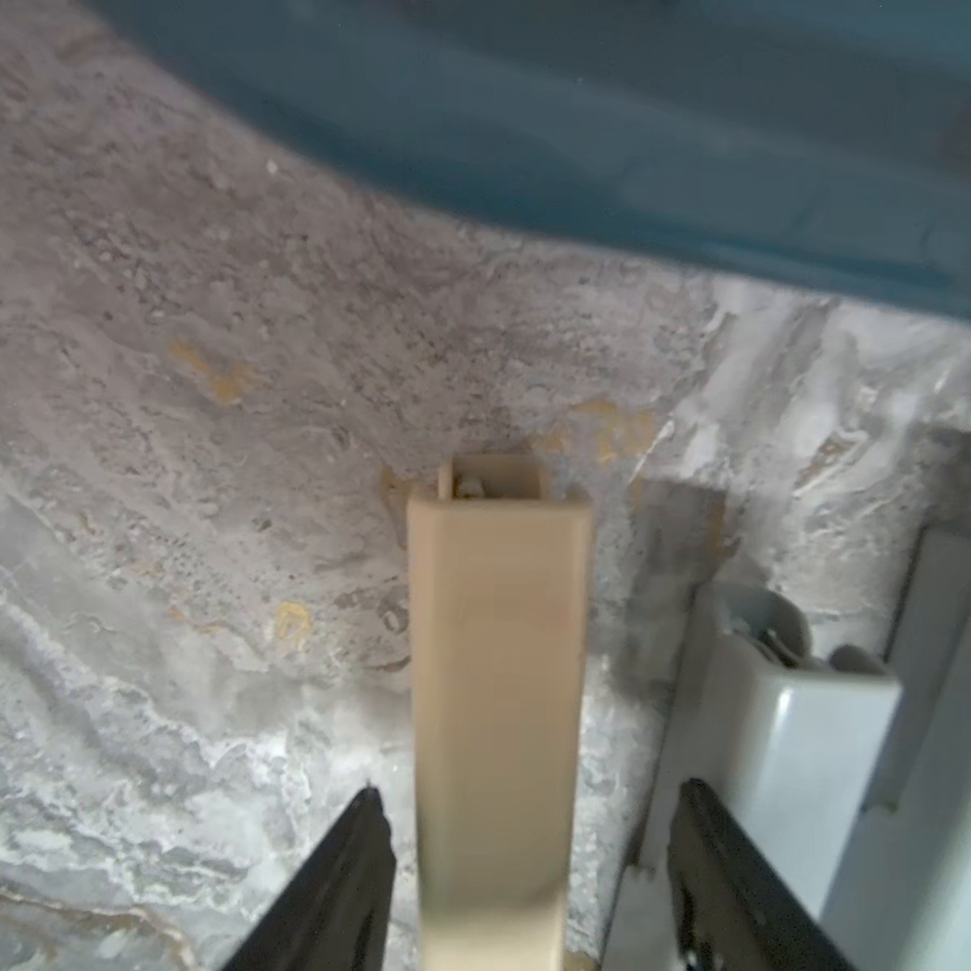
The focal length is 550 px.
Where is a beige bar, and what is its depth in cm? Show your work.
Location: (500, 871)
Endpoints: (414, 713), (578, 713)
Span in pixels = 578 - 414 = 164 px
Physical span ≈ 2.6 cm
Distance = focal length × physical span / span in pixels = 550 × 2.6 / 164 = 8.7 cm
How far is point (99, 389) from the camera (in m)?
0.099
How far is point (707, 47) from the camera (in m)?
0.095
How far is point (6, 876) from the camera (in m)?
0.118
